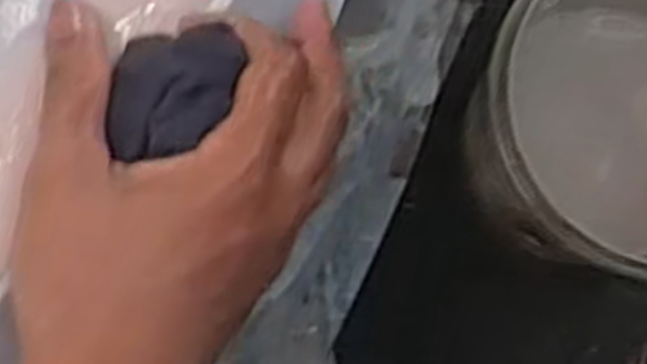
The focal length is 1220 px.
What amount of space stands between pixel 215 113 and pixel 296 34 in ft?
0.245

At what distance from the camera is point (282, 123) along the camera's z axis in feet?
1.382

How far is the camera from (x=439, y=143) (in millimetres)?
1263

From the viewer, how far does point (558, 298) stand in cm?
130.6

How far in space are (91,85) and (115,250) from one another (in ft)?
0.196

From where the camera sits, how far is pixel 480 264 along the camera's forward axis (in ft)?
4.261

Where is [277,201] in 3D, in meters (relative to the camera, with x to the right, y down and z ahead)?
(-0.016, 0.007, 0.424)

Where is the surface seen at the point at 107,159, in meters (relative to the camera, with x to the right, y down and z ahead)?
(-0.073, -0.008, 0.415)

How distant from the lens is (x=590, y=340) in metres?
1.312

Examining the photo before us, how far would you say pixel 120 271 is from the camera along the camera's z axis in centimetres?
40.7

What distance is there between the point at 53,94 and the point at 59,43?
0.019m

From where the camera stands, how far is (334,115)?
17.82 inches

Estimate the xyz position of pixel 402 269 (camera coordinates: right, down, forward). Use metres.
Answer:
(0.083, 0.092, 1.285)

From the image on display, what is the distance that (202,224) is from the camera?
408mm

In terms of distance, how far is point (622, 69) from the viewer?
1235 mm
